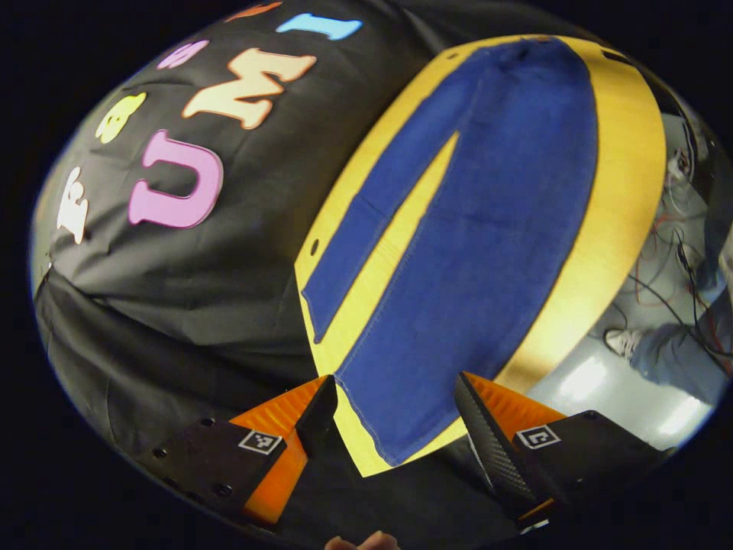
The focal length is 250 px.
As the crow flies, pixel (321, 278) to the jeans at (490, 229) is 466 mm.
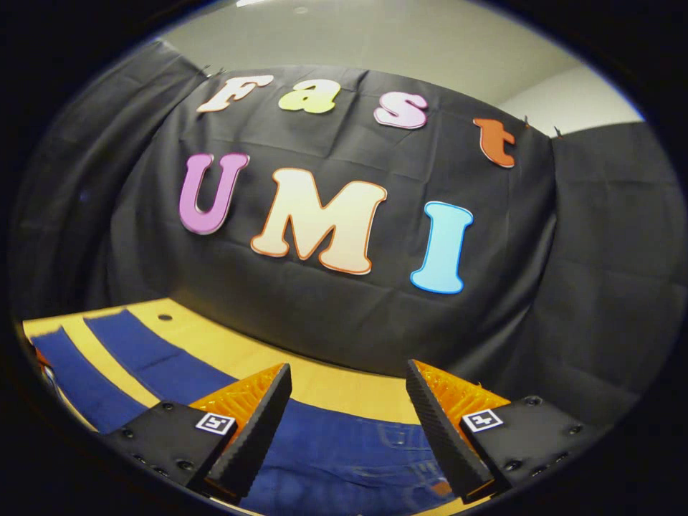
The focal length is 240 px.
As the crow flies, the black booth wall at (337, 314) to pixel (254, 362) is 300 mm.
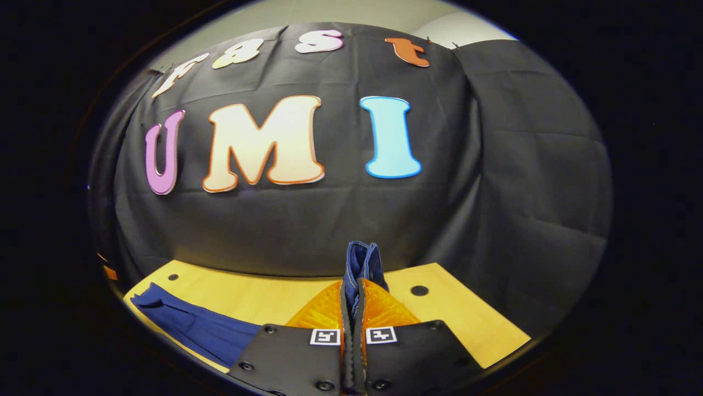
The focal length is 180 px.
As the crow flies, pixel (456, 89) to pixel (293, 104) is 697 mm.
